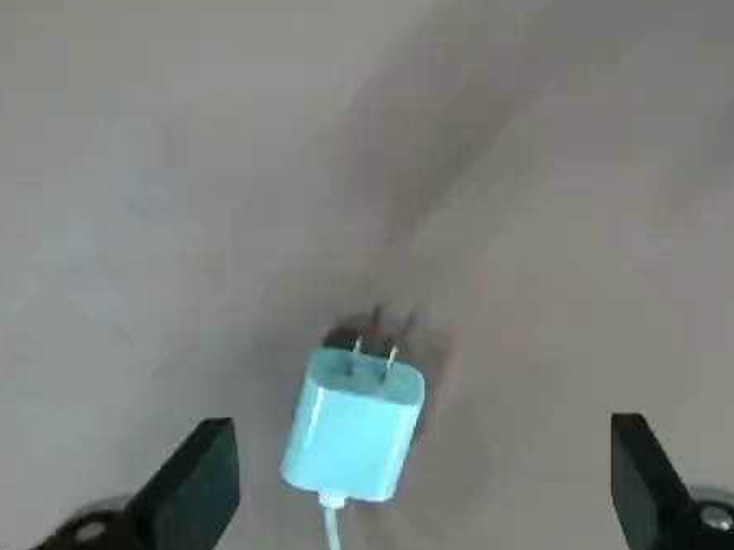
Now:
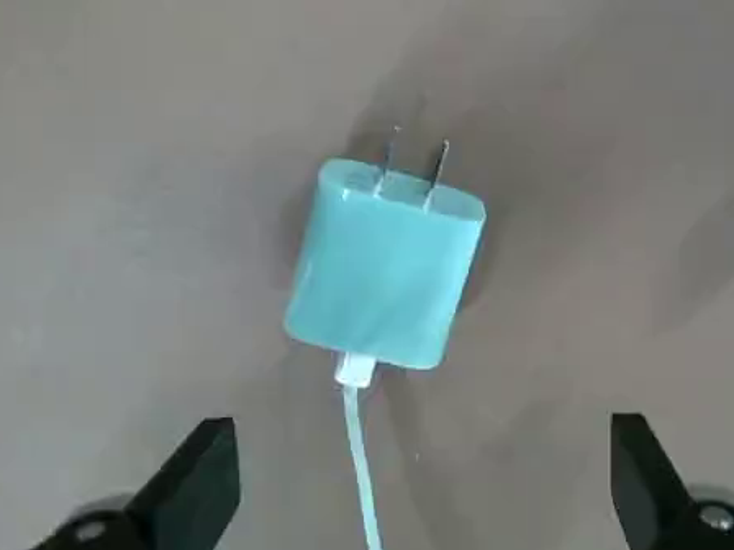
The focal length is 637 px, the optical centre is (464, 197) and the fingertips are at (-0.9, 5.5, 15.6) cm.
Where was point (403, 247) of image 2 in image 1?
[363, 427]
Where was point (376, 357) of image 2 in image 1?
[345, 495]
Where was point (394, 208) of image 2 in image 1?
[358, 401]
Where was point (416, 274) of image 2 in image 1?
[372, 445]
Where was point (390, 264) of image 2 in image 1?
[355, 438]
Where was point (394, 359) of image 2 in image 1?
[358, 495]
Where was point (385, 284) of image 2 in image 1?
[352, 450]
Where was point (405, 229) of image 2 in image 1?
[365, 415]
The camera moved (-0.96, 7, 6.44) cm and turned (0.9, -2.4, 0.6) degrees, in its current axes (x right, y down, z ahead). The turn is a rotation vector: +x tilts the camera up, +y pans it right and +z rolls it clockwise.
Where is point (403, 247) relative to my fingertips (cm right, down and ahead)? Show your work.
Same point in image 1: (363, 427)
Lens distortion: small
With the camera's turn undone = (363, 427) rotated by (-0.9, 2.4, -0.6) degrees = (392, 438)
Parallax in y = 438 - 247 = 191 px
Pixels from centre = 438 - 197 = 241 px
Depth = (focal length · move down - pixels from centre · move ahead) / parallax = (637 · 7 - 241 · 6.44) / 191 = (4459 - 1552.04) / 191 = 2906.96 / 191 = 15.2 cm
Right of the camera = (x - centre x) · depth / focal length = (403 - 464) · 15.2 / 637 = -1.5 cm
Down from the camera = (y - centre y) · depth / focal length = (247 - 197) · 15.2 / 637 = 1.2 cm
Offset = (right, down, depth) - fingertips = (-1.5, 1.2, 15.2) - (-0.9, 5.5, 15.6) = (-0.6, -4.3, -0.4) cm
Is that point where the fingertips would close? no
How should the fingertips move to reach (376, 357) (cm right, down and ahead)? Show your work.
Same point in image 1: (345, 495)
Lens distortion: small
With the camera's turn undone = (345, 495) rotated by (-0.9, 2.4, -0.6) degrees = (375, 506)
Parallax in y = 506 - 357 = 149 px
Pixels from centre = 506 - 197 = 309 px
Depth = (focal length · move down - pixels from centre · move ahead) / parallax = (637 · 7 - 309 · 6.44) / 149 = (4459 - 1989.96) / 149 = 2469.04 / 149 = 16.6 cm
Right of the camera = (x - centre x) · depth / focal length = (376 - 464) · 16.6 / 637 = -2.3 cm
Down from the camera = (y - centre y) · depth / focal length = (357 - 197) · 16.6 / 637 = 4.2 cm
Offset = (right, down, depth) - fingertips = (-2.3, 4.2, 16.6) - (-0.9, 5.5, 15.6) = (-1.4, -1.3, 1.0) cm
Is that point where the fingertips would close? maybe
